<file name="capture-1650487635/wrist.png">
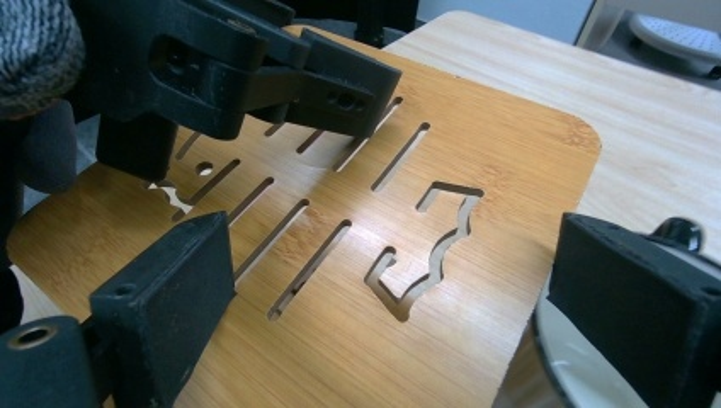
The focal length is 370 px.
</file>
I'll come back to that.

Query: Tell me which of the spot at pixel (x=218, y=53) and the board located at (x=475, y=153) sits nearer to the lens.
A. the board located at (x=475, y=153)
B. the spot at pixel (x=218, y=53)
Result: B. the spot at pixel (x=218, y=53)
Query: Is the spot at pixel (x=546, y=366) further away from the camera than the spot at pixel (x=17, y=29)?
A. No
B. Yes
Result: B. Yes
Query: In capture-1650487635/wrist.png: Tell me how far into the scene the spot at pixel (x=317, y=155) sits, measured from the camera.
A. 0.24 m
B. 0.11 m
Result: B. 0.11 m
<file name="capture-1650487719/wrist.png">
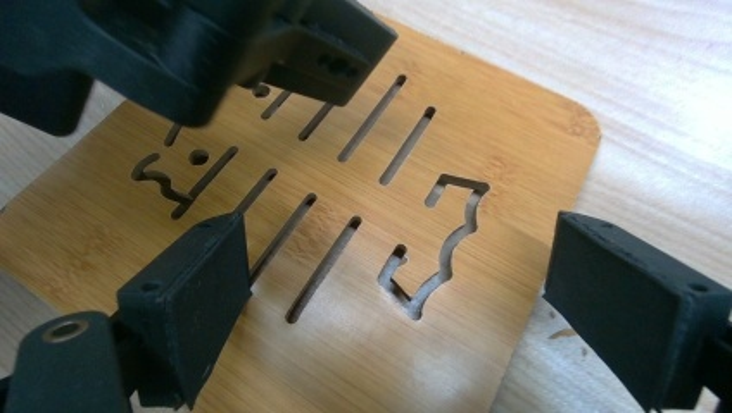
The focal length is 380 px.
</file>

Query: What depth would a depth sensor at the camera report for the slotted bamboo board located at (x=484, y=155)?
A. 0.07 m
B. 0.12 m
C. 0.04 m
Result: B. 0.12 m
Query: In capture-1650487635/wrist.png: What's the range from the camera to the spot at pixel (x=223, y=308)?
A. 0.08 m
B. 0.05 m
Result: A. 0.08 m
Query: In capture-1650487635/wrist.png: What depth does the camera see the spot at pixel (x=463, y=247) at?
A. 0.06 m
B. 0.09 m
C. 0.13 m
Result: B. 0.09 m
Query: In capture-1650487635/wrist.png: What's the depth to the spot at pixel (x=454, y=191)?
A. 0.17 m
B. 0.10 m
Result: B. 0.10 m
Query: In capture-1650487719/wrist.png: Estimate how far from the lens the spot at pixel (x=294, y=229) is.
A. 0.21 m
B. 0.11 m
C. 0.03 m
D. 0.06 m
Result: B. 0.11 m
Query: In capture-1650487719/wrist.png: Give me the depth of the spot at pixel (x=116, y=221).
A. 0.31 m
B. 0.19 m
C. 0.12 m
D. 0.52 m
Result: C. 0.12 m
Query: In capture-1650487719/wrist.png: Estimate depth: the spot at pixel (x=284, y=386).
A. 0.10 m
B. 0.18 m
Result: A. 0.10 m
